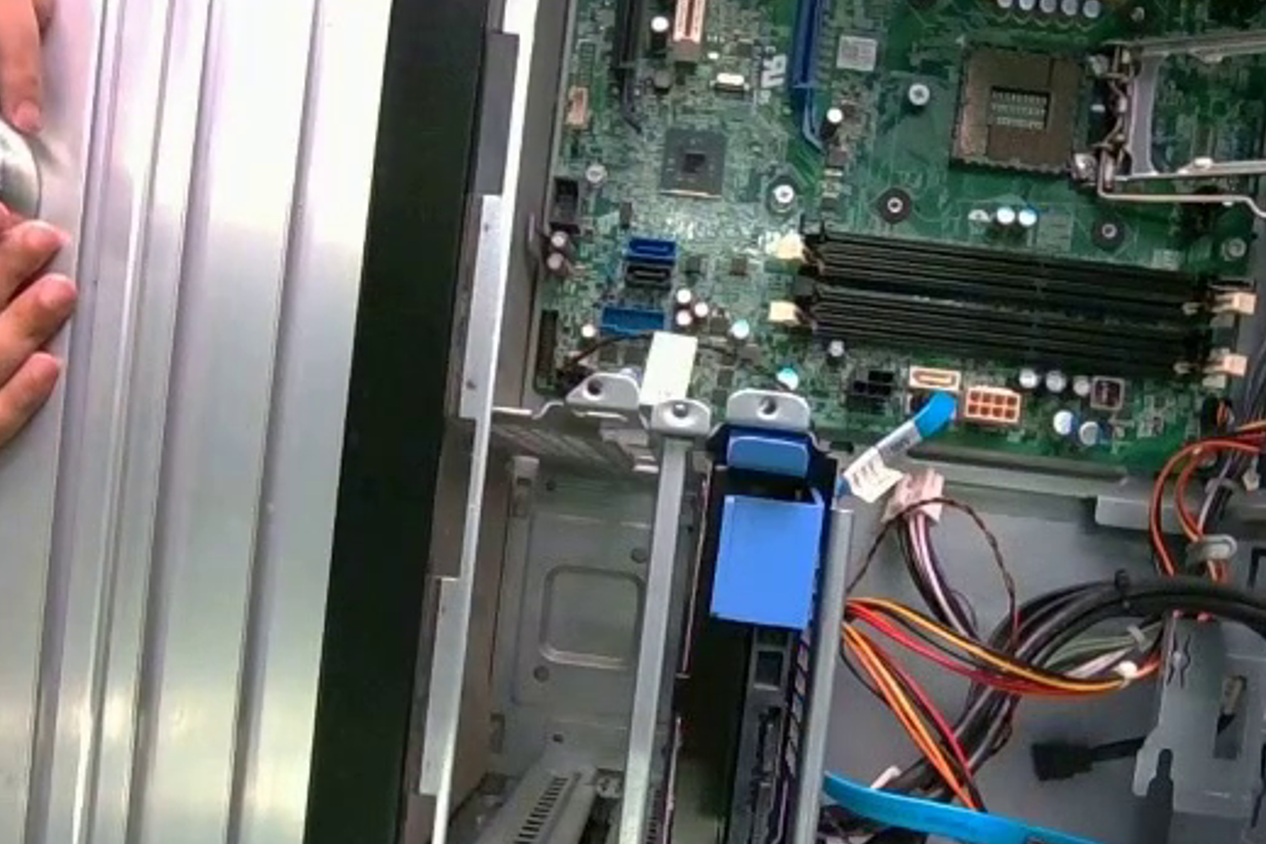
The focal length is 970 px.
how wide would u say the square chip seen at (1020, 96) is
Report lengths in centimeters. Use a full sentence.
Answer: Edge to edge, the square chip seen at (1020, 96) spans 4.0cm.
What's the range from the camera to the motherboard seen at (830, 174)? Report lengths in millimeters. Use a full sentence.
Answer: The estimated depth of the motherboard seen at (830, 174) from the camera is 335mm.
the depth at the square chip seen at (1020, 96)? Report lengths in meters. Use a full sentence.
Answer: The camera is separated from the square chip seen at (1020, 96) by 0.332m.
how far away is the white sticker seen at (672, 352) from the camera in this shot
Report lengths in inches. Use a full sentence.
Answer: The white sticker seen at (672, 352) is at a depth of 11.1in.
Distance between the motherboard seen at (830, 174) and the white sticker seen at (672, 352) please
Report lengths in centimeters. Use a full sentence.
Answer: The white sticker seen at (672, 352) lies at a distance from the motherboard seen at (830, 174) of about 10.6cm.
